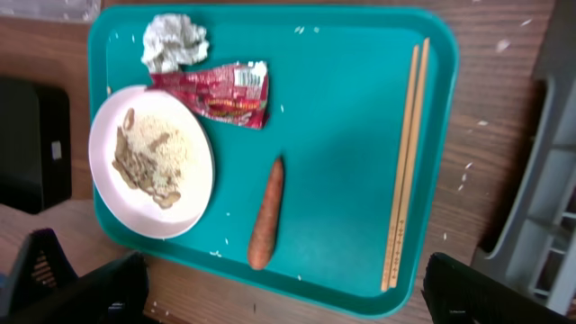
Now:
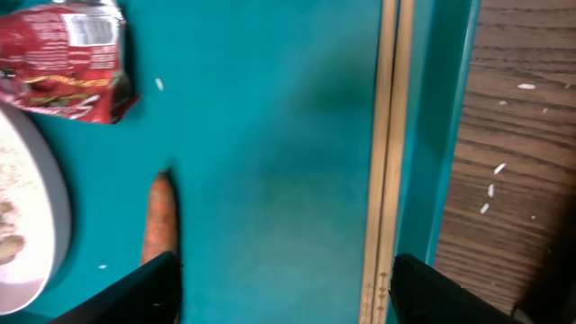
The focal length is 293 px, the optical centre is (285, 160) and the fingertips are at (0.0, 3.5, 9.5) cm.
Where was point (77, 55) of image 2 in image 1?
[238, 90]
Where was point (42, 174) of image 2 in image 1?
[210, 153]
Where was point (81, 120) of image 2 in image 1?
[244, 126]
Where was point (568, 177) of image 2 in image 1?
[505, 172]
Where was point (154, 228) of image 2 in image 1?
[272, 188]
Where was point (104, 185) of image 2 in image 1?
[239, 164]
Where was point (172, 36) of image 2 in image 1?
[293, 84]
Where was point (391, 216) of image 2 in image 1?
[407, 189]
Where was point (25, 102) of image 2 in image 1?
[210, 114]
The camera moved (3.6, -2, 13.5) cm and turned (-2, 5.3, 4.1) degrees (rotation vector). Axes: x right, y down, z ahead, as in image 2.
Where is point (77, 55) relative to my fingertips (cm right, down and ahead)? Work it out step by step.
Match in image 1: (238, 90)
Lens distortion: small
With the camera's turn undone = (238, 90) rotated by (2, -5.3, -4.1) degrees = (204, 82)
Disparity in x = 204 − 77 = 127 px
Pixels from centre = 204 − 285 = -81 px
Depth = (focal length × move right − pixels from centre × move ahead) / disparity = (293 × 3.6 − (-81) × 13.5) / 127 = (1054.8 − (-1093.5)) / 127 = 2148.3 / 127 = 16.9 cm
Right of the camera ≈ -12.1 cm
Down from the camera ≈ -6.2 cm
Offset = (right, down, depth) − fingertips = (-12.1, -6.2, 16.9) − (0.0, 3.5, 9.5) = (-12.1, -9.7, 7.4) cm
Would closing now pinch that exact spot? no
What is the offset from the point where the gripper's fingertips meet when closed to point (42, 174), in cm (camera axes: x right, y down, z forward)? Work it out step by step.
Match in image 1: (210, 153)
Lens distortion: small
With the camera's turn undone = (210, 153) rotated by (2, -5.3, -4.1) degrees = (180, 149)
Disparity in x = 180 − 42 = 138 px
Pixels from centre = 180 − 285 = -105 px
Depth = (focal length × move right − pixels from centre × move ahead) / disparity = (293 × 3.6 − (-105) × 13.5) / 138 = (1054.8 − (-1417.5)) / 138 = 2472.3 / 138 = 17.9 cm
Right of the camera ≈ -15.0 cm
Down from the camera ≈ 0.8 cm
Offset = (right, down, depth) − fingertips = (-15.0, 0.8, 17.9) − (0.0, 3.5, 9.5) = (-15.0, -2.7, 8.4) cm
Would closing now pinch that exact spot? no
